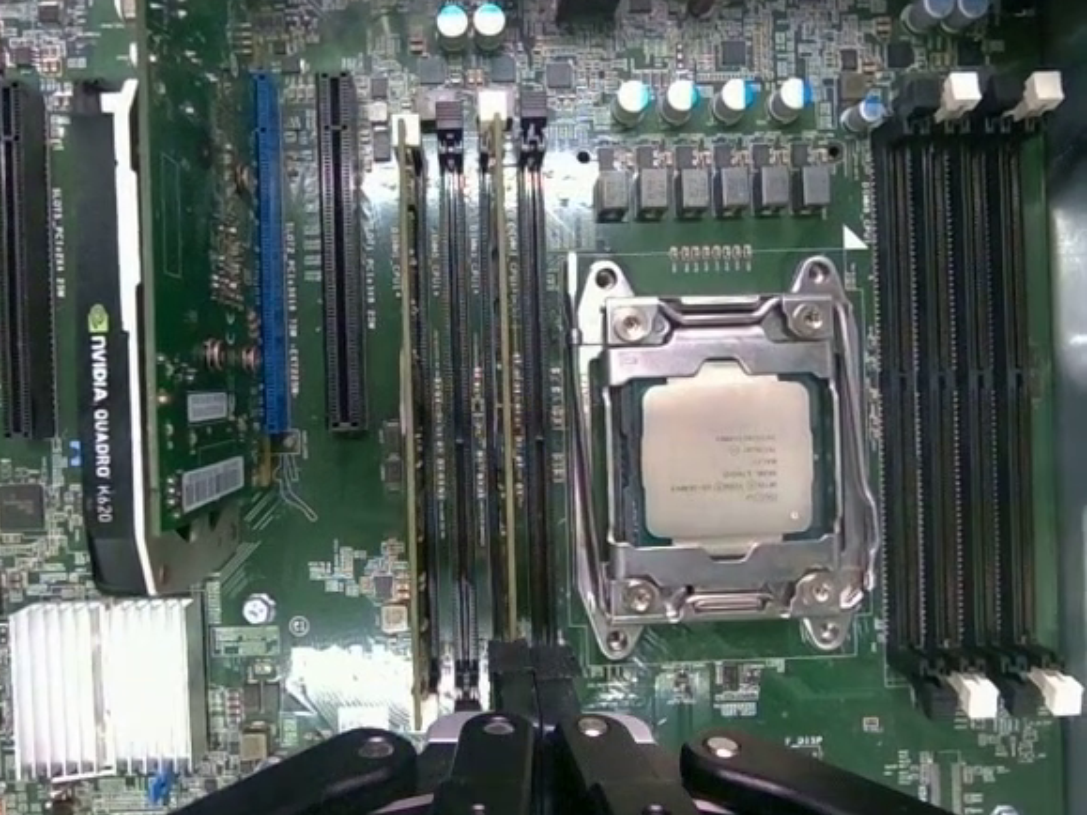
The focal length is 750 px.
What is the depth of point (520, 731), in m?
0.117
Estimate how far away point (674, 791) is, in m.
0.095
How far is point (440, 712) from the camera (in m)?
0.190
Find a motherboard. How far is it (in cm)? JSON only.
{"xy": [383, 305], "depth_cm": 19.4}
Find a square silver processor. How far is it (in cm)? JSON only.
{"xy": [701, 395], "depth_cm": 18.8}
